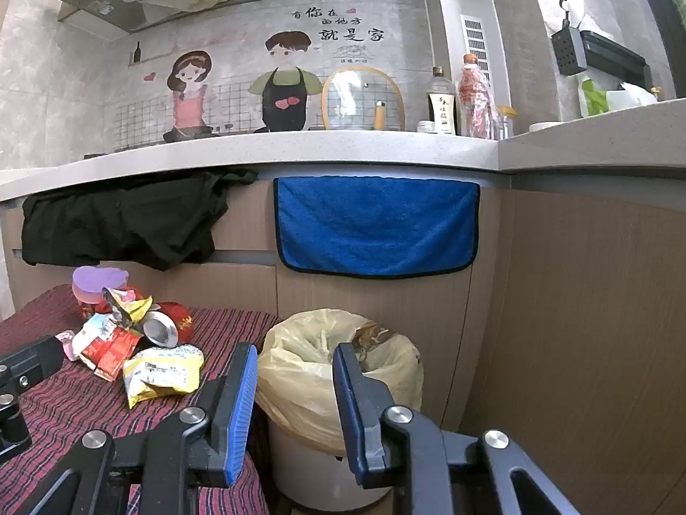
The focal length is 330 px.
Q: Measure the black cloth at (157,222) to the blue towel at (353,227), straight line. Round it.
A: 14 inches
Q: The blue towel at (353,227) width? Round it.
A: 7 inches
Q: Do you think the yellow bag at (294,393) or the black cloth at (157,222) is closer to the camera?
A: the yellow bag
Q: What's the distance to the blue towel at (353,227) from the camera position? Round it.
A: 21 inches
